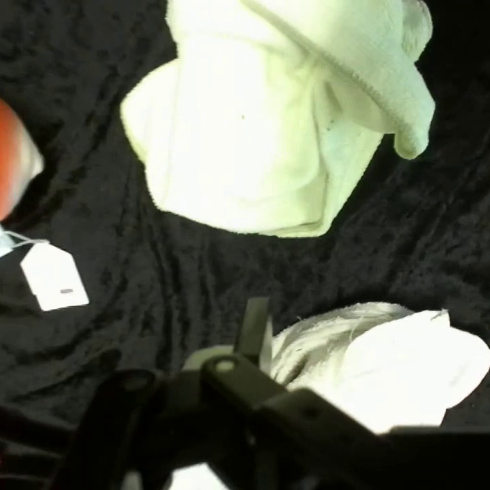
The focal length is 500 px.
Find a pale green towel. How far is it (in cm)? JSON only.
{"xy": [256, 129], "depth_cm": 29.5}
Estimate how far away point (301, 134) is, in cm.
30.6
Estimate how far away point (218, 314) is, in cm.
37.8
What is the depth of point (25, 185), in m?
0.299
